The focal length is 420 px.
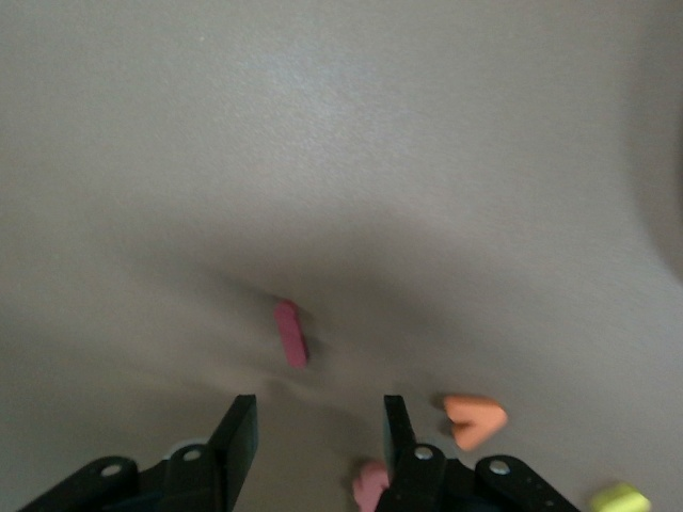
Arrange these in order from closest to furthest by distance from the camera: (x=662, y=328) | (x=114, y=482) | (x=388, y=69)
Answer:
1. (x=114, y=482)
2. (x=388, y=69)
3. (x=662, y=328)

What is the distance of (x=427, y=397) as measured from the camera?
18.6cm

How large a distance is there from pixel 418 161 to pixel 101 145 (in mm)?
128

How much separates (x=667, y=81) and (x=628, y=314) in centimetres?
9.7

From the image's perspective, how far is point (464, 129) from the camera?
0.546 ft

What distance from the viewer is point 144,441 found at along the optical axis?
18.7 centimetres

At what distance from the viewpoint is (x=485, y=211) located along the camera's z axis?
0.565 ft

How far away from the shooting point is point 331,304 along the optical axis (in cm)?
17.8

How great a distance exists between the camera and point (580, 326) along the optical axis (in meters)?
0.181

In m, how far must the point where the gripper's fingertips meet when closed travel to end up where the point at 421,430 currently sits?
0.054

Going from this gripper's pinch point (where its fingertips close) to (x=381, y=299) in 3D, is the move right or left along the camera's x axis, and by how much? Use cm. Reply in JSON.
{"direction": "right", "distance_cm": 2.6}

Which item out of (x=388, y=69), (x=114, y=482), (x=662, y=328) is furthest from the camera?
(x=662, y=328)

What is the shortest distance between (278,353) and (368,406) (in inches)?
1.87

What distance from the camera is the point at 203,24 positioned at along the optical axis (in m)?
0.158

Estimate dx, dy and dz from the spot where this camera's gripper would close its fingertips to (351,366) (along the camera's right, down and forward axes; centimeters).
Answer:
(1.3, -1.6, 1.8)

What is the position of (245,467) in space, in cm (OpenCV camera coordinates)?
(-3.5, 7.4, 14.6)

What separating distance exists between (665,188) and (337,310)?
147 millimetres

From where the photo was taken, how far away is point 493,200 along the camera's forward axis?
0.562ft

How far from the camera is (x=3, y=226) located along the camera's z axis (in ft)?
0.557

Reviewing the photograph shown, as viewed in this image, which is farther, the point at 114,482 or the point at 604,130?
the point at 604,130

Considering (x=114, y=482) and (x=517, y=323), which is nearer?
(x=114, y=482)

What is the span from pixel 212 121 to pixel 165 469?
12.4 cm

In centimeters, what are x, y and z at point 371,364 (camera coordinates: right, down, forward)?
(1.2, 4.6, 18.3)

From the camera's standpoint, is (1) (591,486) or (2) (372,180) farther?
(1) (591,486)

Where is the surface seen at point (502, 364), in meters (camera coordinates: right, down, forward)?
(0.070, 0.046, 0.184)

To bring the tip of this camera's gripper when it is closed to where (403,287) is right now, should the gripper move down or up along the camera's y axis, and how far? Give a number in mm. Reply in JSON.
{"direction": "up", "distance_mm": 51}

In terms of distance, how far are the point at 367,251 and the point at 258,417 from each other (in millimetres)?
90
